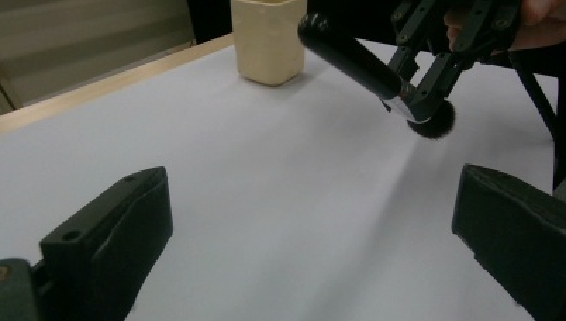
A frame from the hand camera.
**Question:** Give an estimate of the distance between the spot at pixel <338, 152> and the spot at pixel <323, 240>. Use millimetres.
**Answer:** 110 mm

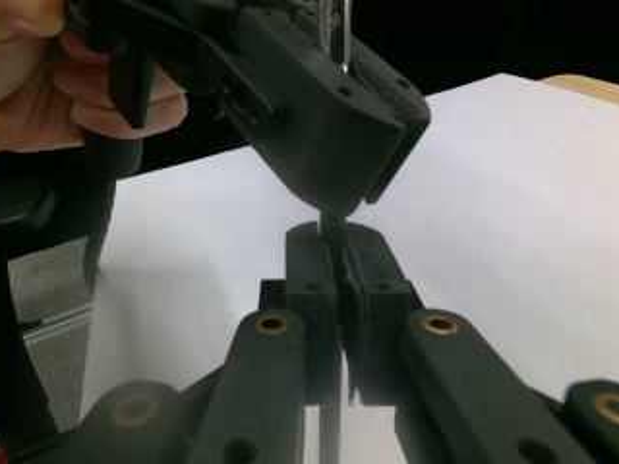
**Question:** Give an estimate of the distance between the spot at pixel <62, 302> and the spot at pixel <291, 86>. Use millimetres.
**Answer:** 1473 mm

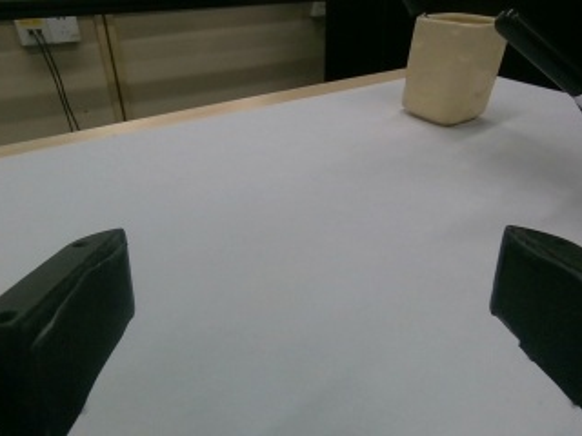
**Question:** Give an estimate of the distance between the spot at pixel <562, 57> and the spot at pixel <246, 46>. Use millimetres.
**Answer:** 1540 mm

